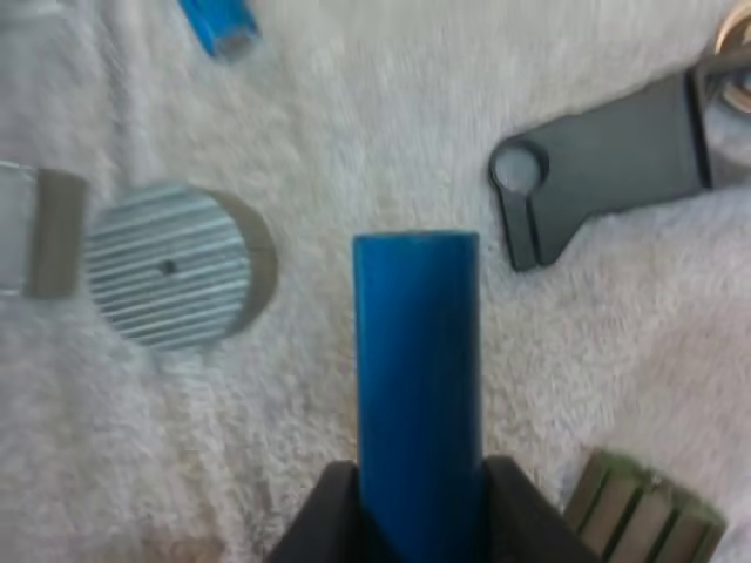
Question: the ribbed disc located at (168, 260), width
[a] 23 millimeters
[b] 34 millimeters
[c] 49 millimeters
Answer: c

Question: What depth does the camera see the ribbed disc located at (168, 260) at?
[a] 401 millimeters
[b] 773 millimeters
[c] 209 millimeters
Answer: c

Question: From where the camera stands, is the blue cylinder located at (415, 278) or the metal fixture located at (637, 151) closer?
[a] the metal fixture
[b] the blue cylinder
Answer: b

